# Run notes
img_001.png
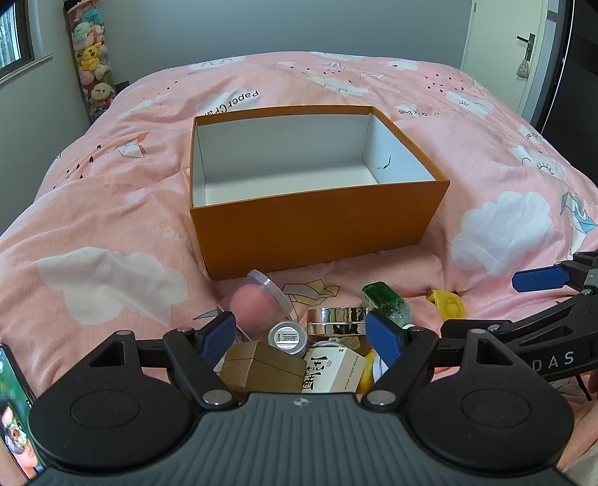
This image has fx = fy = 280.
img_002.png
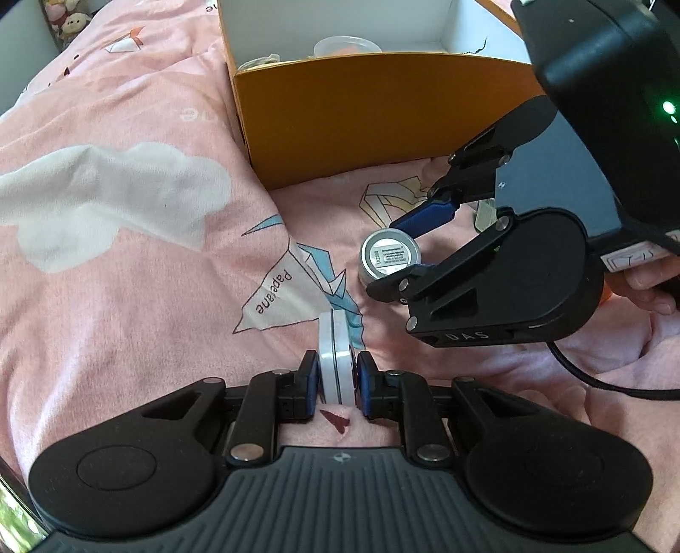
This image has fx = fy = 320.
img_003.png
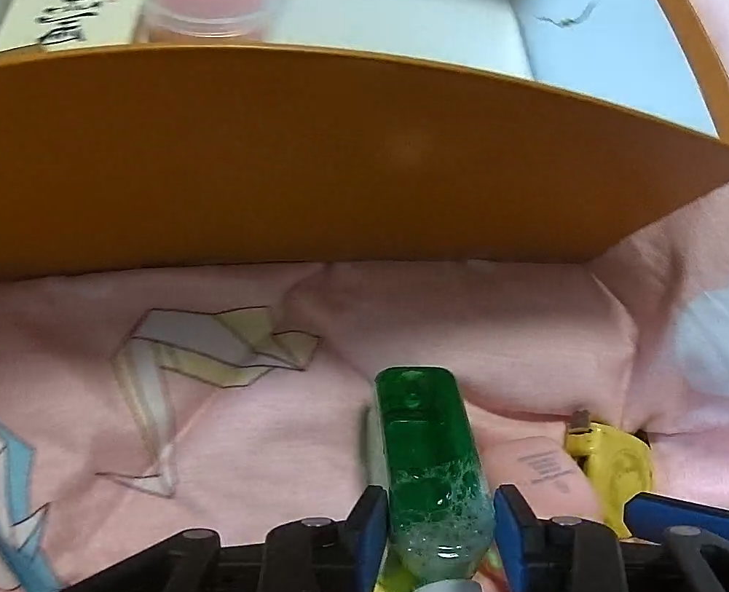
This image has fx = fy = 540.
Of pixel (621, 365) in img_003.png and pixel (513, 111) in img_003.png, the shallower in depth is pixel (513, 111) in img_003.png.
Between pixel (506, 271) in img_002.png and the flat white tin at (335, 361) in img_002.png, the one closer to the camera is pixel (506, 271) in img_002.png.
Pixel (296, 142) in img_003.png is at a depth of 14 cm.
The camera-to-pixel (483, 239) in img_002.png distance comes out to 12 cm.
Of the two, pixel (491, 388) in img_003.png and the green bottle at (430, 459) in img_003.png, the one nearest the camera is the green bottle at (430, 459) in img_003.png.
